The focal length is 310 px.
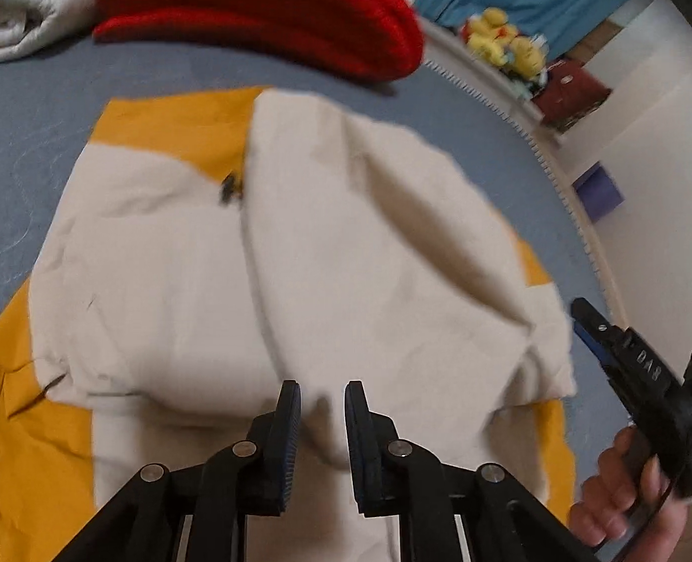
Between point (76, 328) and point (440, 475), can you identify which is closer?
point (440, 475)

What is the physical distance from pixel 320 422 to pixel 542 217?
0.771 m

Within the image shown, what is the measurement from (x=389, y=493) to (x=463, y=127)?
801mm

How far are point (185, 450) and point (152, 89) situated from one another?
40.7 centimetres

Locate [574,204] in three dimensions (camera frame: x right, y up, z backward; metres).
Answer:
(0.818, 0.292, -0.849)

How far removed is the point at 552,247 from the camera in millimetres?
606

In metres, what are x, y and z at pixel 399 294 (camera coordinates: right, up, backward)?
(0.042, -0.011, -0.239)

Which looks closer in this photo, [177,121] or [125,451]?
[125,451]

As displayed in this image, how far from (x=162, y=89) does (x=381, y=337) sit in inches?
15.55

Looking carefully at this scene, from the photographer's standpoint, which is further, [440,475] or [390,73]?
[390,73]

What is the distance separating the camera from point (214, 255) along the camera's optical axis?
0.194 metres

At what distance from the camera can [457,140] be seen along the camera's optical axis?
1.917ft

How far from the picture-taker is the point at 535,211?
25.66 inches

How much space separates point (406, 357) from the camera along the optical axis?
217 mm

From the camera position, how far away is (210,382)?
0.509 feet

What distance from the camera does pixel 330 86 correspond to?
0.454 metres

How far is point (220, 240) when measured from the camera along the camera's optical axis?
200 mm

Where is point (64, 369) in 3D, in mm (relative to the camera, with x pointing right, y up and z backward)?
(-159, -46, -113)

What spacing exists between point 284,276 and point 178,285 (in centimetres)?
7.0

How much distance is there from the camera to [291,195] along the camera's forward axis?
0.230 m

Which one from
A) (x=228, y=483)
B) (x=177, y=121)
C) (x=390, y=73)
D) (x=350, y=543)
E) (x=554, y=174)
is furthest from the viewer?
(x=554, y=174)

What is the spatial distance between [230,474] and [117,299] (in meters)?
0.148

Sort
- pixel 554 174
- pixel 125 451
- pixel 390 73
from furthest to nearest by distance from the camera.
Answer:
pixel 554 174 > pixel 390 73 > pixel 125 451
